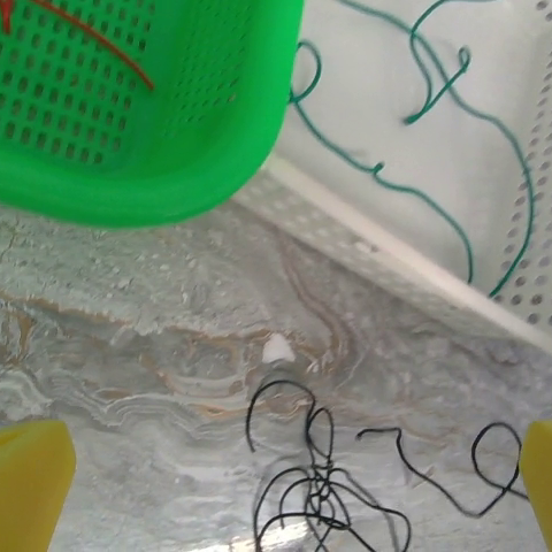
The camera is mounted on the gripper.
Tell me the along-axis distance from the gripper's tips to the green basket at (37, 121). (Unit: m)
roughly 0.153 m
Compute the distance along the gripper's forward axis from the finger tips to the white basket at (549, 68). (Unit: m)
roughly 0.378 m
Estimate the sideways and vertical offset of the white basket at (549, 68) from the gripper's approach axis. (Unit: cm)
right by 22.8 cm / up by 6.8 cm
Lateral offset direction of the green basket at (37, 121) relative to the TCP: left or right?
left
